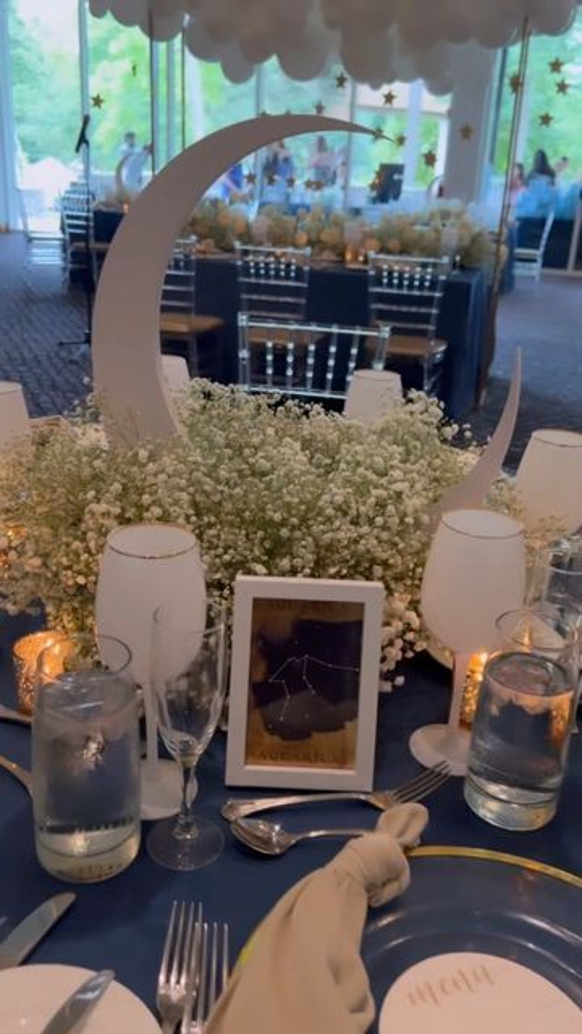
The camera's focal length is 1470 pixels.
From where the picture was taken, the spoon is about 103.4 cm away.
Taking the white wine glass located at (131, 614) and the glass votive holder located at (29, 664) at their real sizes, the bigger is the white wine glass.
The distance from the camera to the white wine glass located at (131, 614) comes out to 105.8 cm.
